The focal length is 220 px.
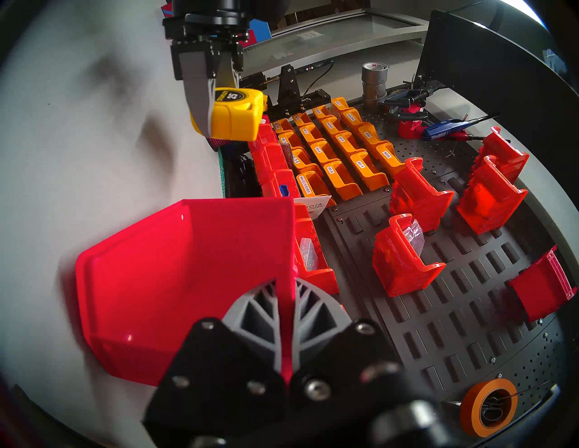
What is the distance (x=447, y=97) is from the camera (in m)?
0.89

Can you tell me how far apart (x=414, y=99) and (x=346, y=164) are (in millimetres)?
258

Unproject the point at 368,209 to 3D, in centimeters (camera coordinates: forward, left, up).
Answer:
(55.9, -21.5, 3.3)

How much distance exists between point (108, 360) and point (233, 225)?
134 millimetres

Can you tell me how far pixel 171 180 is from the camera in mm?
262

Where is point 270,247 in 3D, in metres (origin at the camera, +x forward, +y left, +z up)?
(0.202, 0.013, -0.023)

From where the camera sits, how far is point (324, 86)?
118.3 centimetres

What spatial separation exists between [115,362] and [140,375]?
0.047 ft

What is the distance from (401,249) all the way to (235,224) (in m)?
0.26

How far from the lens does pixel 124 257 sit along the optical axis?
0.12 metres

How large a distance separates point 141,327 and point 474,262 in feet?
1.92

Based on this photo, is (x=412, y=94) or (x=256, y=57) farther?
(x=256, y=57)

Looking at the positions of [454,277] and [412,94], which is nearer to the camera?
[454,277]

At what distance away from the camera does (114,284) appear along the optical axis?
0.353 ft

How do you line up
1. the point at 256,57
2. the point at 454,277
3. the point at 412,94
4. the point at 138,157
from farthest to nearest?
1. the point at 256,57
2. the point at 412,94
3. the point at 454,277
4. the point at 138,157

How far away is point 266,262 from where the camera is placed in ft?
0.66

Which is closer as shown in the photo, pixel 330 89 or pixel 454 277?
pixel 454 277

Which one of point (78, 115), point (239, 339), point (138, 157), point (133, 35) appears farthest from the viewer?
point (133, 35)

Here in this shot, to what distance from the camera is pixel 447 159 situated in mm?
588

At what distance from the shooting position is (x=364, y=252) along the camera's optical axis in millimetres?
502

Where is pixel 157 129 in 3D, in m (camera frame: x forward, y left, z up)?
(0.266, 0.166, 0.121)

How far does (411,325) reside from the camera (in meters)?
0.40

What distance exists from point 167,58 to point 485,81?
37.21 inches
